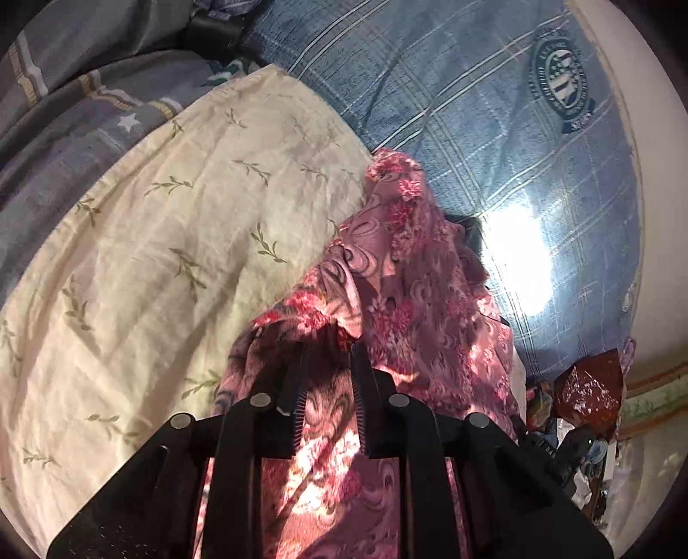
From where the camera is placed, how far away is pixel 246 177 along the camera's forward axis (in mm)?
144

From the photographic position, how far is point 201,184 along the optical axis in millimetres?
124

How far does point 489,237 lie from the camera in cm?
35.7

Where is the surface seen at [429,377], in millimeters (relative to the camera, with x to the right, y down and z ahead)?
(71, 70, 178)

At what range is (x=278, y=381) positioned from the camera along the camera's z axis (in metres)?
0.084

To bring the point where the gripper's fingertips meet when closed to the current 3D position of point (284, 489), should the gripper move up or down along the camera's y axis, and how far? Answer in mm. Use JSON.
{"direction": "down", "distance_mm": 66}

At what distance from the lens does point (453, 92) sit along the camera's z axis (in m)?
0.241

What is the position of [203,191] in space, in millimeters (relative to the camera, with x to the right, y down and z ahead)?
(-69, -49, 124)

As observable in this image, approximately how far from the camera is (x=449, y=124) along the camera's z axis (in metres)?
0.269

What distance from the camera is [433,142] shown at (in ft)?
0.946

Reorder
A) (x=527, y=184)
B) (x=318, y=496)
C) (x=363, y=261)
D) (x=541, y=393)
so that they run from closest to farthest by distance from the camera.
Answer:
(x=318, y=496)
(x=363, y=261)
(x=527, y=184)
(x=541, y=393)

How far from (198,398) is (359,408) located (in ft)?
0.236

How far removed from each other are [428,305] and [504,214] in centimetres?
25.0

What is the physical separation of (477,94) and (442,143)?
8.9 centimetres

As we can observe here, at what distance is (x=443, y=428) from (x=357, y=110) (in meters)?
0.330

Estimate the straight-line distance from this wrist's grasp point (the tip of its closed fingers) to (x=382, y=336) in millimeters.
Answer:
36

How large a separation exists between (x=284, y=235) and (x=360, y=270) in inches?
1.90

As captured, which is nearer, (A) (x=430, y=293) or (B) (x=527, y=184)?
(A) (x=430, y=293)

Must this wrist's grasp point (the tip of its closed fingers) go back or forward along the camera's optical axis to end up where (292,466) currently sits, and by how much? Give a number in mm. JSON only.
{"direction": "back", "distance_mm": 26}

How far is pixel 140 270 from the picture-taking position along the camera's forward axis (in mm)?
94

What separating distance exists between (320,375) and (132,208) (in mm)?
127

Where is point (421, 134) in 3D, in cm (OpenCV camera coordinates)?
(11.0, -18.7, 28.4)

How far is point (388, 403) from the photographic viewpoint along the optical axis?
75mm

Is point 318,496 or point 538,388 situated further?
point 538,388

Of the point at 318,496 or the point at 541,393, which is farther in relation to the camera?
the point at 541,393

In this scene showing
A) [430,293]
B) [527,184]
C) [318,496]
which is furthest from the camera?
[527,184]

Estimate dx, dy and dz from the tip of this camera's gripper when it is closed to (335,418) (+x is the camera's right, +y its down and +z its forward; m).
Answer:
(0.001, 0.035, -0.006)
